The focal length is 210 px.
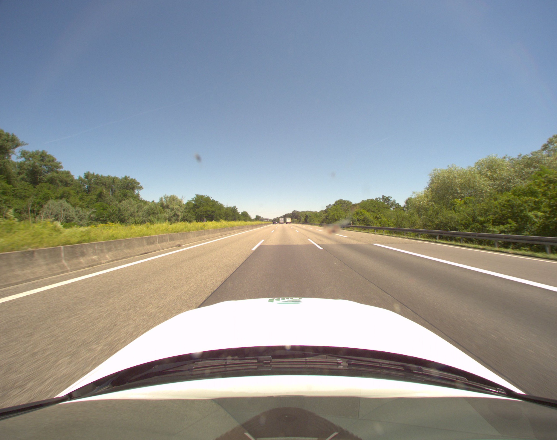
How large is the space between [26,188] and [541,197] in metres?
117

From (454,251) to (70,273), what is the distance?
15.1m

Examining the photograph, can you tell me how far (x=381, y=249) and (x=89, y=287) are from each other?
11.4 m

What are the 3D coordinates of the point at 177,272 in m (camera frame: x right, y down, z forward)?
(-3.20, 1.63, 6.36)

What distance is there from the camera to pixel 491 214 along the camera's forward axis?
14.0 metres

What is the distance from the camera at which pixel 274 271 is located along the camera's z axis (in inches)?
250

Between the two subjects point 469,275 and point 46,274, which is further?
point 46,274

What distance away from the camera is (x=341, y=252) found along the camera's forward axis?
987cm

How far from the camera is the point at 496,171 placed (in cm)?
2373

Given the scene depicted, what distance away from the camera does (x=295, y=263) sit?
292 inches

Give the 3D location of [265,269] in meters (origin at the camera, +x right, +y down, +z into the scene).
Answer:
(-0.53, 1.58, 6.64)

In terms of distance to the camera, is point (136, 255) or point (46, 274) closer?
point (46, 274)

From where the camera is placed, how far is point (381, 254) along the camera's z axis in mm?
9115

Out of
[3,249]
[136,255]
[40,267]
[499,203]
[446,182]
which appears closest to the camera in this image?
[3,249]

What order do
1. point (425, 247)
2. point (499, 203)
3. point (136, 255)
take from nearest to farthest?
point (136, 255) → point (425, 247) → point (499, 203)

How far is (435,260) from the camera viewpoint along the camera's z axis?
7679 millimetres

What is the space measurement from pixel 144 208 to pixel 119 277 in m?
64.2

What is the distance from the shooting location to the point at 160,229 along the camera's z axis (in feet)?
45.3

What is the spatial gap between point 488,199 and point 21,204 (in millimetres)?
105434

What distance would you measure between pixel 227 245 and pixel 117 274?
297 inches

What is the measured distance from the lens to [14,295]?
4.41 metres

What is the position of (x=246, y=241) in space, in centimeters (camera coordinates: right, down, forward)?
(-271, 171, 1584)

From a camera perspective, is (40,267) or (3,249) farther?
(40,267)
